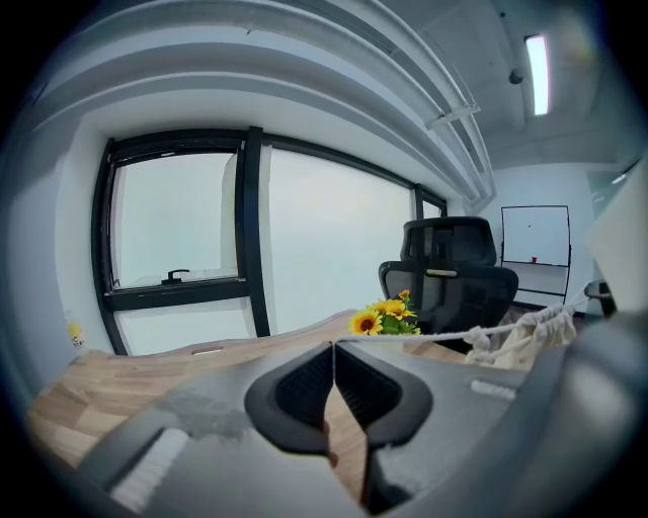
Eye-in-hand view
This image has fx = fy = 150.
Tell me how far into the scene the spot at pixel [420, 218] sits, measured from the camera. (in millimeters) ~1535 mm
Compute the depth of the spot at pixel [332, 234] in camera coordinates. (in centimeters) ~106.4 cm
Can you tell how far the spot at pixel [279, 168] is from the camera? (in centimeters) ~83.7 cm
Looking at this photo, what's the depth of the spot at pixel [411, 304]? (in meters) ~0.582 m
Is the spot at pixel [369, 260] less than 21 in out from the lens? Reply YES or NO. NO
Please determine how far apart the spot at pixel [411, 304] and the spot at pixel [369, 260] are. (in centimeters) ~71.0 cm
